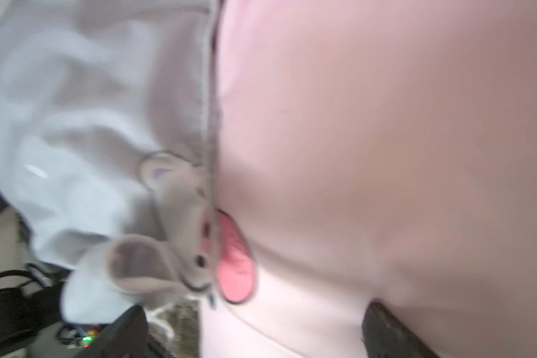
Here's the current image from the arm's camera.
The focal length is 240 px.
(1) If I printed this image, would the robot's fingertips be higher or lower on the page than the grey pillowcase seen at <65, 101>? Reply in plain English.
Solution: In the image, the robot's fingertips appear lower than the grey pillowcase seen at <65, 101>.
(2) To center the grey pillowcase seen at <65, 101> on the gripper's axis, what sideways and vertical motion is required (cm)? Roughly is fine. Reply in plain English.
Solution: The in-plane displacement from the gripper axis to the grey pillowcase seen at <65, 101> amounts to 9cm to the left and 7cm up.
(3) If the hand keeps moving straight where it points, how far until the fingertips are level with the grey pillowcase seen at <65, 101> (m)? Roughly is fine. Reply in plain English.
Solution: The remaining forward travel before the fingers are even with the grey pillowcase seen at <65, 101> is 0.05m.
